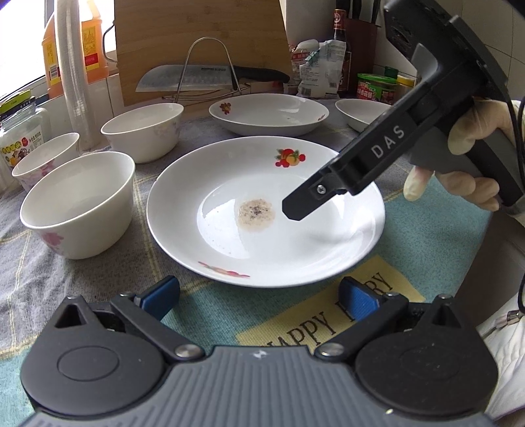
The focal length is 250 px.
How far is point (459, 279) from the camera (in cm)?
15.0
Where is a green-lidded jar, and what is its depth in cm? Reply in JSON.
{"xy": [372, 86], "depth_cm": 47.8}
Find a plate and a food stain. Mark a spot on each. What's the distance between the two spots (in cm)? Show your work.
Plate: at (214, 214), depth ~ 20.3 cm
Food stain: at (256, 214), depth ~ 20.6 cm
Difference across the image ~ 3.5 cm
Depth difference = 20.6 - 20.3 = 0.3 cm
Total distance = sqrt(difference across the image**2 + depth difference**2) = sqrt(3.5**2 + 0.3**2) = 3.5 cm
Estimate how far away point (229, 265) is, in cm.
16.0
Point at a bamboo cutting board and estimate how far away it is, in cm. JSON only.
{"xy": [156, 33], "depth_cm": 31.3}
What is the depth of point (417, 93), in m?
0.097
